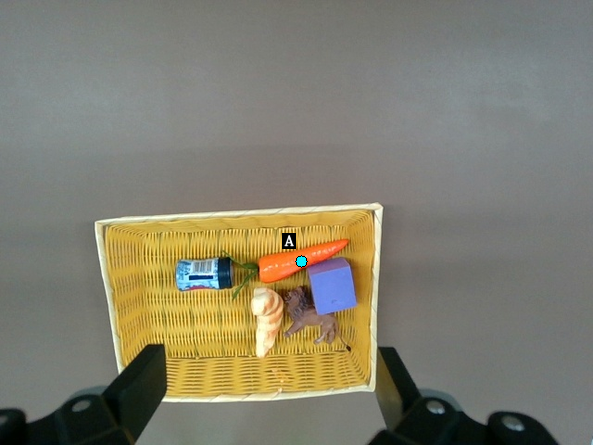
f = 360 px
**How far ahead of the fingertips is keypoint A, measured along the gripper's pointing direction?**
approx. 36.6 cm

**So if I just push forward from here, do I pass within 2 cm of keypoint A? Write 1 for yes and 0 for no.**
0

